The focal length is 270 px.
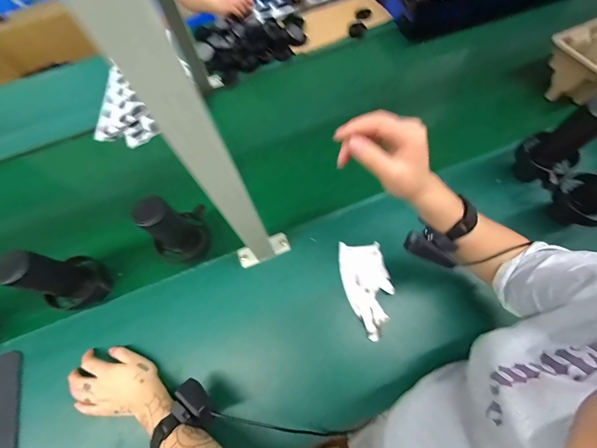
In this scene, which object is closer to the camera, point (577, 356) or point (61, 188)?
point (577, 356)

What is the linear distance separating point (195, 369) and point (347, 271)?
0.33m

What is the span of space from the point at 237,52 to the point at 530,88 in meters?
0.80

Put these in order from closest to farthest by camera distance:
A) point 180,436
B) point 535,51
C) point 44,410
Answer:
point 180,436, point 44,410, point 535,51

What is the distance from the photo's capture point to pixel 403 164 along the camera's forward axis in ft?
0.90

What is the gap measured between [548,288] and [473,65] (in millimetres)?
737

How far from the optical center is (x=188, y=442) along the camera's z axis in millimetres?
337

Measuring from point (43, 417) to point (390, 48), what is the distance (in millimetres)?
1178

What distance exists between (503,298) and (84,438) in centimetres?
66.9

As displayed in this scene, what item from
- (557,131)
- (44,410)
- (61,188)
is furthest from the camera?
(61,188)

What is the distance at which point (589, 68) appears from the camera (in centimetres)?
54.2

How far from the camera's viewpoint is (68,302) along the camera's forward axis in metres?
0.48

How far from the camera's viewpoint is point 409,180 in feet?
0.94

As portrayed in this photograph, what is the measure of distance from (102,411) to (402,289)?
0.54 m

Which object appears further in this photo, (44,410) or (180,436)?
(44,410)

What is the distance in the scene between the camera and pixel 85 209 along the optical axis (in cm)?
74.2

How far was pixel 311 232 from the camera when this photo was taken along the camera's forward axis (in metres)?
0.55

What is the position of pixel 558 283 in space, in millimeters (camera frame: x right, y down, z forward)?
(286, 66, 291)

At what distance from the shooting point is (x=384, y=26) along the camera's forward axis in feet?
2.57

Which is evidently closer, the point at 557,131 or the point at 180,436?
the point at 180,436

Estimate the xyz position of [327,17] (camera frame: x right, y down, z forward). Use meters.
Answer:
(0.088, -0.627, 0.806)

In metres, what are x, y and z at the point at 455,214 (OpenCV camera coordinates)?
(0.193, -0.012, 0.327)

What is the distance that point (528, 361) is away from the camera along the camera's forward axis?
0.786ft
